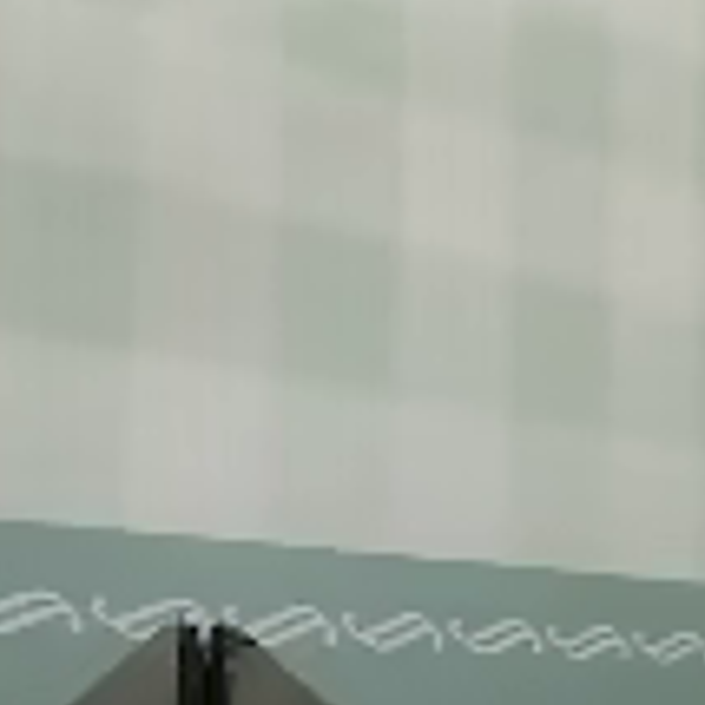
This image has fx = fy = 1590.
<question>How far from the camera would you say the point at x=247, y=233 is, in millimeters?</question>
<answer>374 millimeters</answer>
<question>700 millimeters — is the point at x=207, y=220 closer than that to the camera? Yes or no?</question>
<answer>Yes</answer>
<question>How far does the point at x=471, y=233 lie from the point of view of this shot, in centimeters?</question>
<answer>42.0 centimeters</answer>
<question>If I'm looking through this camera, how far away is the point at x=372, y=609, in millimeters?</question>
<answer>382 millimeters</answer>
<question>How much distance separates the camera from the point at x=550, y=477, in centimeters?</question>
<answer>42.7 centimeters</answer>
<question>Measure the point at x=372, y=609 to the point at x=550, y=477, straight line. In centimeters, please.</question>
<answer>7.1 centimeters</answer>
